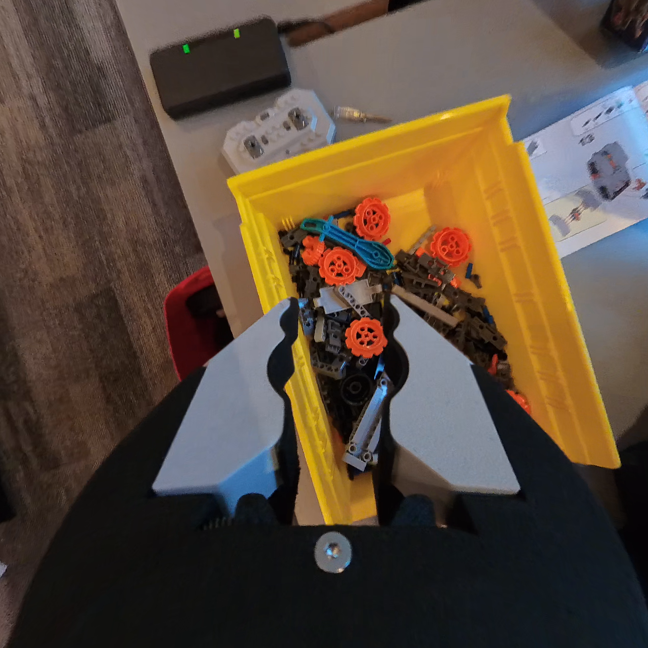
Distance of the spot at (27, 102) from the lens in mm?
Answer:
about 1122 mm
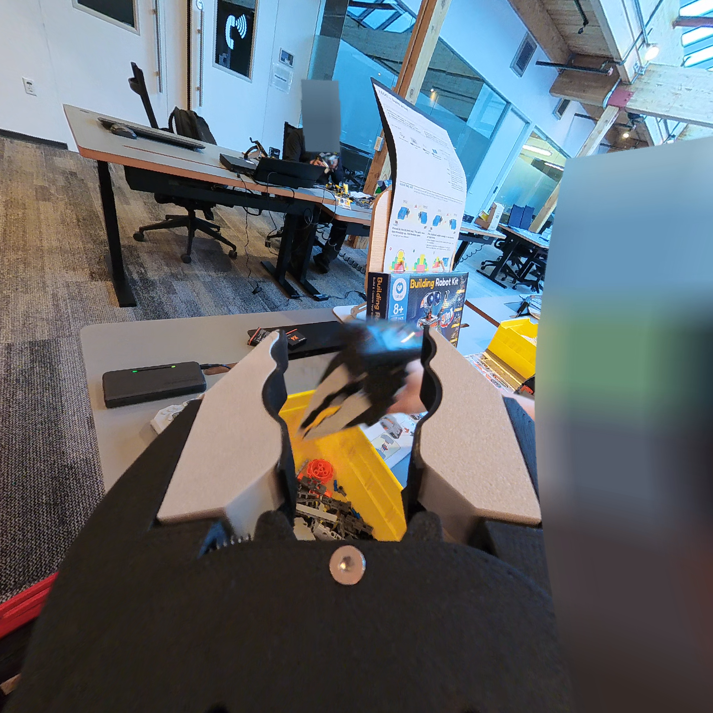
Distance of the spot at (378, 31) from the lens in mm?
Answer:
about 3557 mm
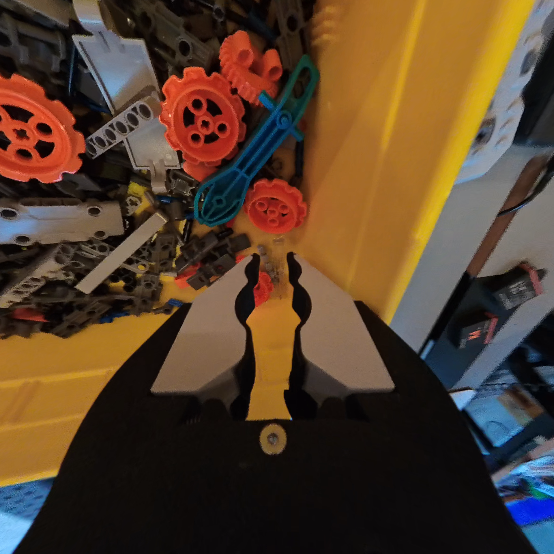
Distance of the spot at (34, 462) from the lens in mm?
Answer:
about 118 mm
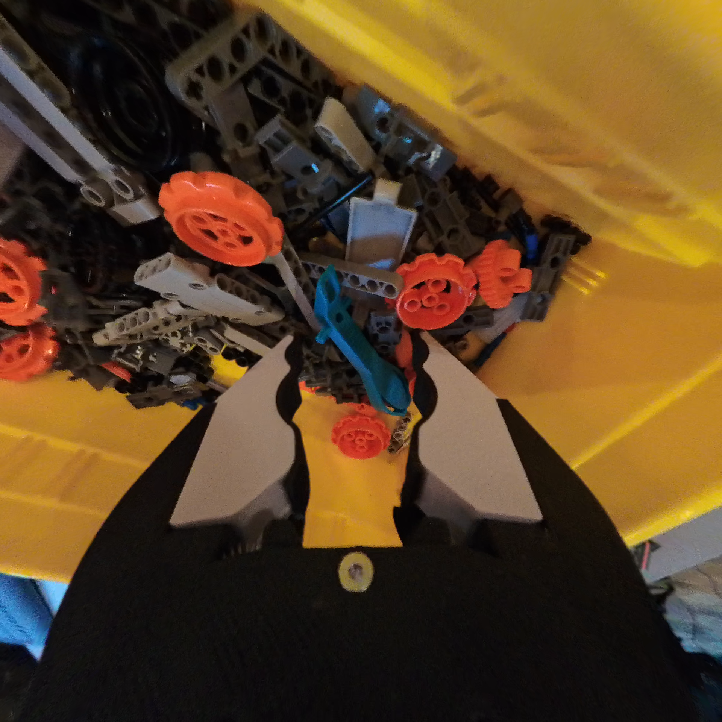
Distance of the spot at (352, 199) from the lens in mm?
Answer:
about 107 mm
